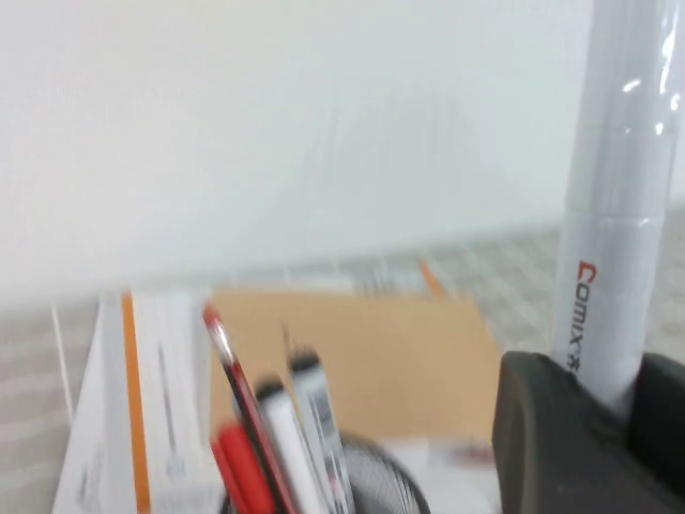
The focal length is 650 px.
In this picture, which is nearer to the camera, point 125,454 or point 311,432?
point 311,432

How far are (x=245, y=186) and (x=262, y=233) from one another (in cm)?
5.0

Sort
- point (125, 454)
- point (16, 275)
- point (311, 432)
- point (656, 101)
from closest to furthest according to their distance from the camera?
1. point (656, 101)
2. point (311, 432)
3. point (125, 454)
4. point (16, 275)

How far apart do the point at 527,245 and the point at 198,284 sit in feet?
1.166

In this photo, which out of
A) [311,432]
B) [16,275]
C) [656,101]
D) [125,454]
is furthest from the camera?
[16,275]

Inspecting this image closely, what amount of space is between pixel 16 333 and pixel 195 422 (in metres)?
0.179

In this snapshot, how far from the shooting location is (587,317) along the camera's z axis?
0.099 metres

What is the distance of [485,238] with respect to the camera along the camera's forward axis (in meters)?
0.671

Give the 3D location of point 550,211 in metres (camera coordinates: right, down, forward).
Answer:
(0.226, -0.057, 0.686)

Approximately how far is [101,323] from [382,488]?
11.77 inches

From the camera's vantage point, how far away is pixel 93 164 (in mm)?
476

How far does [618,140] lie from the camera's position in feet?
0.302

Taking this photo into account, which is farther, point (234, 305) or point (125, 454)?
point (234, 305)

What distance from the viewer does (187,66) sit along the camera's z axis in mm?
460

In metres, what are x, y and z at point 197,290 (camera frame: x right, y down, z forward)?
(-0.120, 0.022, 0.563)

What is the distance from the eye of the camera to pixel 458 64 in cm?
54.1

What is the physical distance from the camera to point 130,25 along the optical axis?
16.91 inches

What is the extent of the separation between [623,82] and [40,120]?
43.3 cm

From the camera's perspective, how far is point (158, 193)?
50.9 centimetres

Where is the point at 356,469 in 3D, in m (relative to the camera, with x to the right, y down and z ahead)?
(0.011, 0.101, 0.323)

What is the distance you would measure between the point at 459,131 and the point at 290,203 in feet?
0.544

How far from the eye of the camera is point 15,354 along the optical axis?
0.491 meters

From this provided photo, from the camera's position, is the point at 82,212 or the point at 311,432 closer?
the point at 311,432
